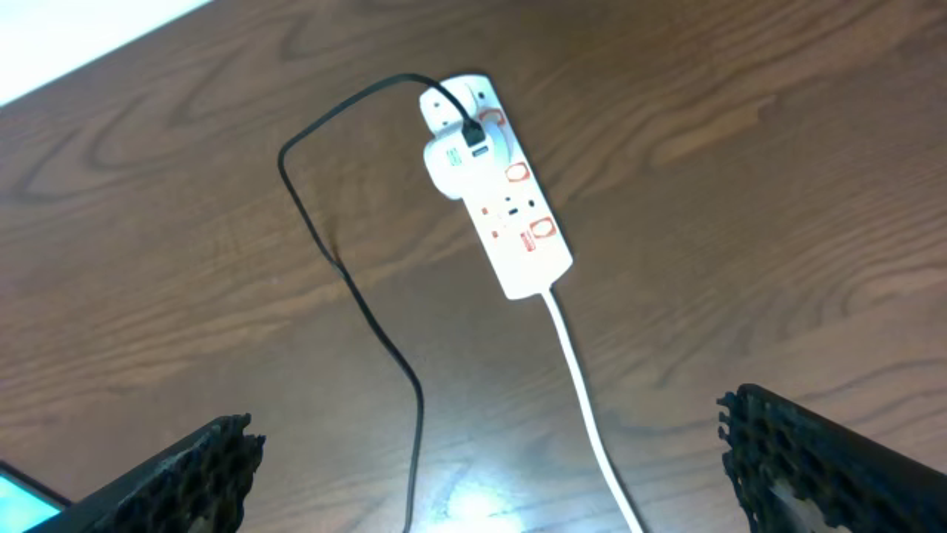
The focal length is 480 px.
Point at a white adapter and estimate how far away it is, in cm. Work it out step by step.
Pixel: (481, 175)
Opposite edges: (448, 100), (538, 293)
Span in pixels = sqrt((538 - 448)^2 + (293 - 100)^2) = 213 px
True span: about 18.7 cm
Depth = focal length * true span / span in pixels = 480 * 18.7 / 213 = 42.1 cm
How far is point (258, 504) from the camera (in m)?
0.45
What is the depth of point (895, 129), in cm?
40.4
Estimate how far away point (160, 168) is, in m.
0.49
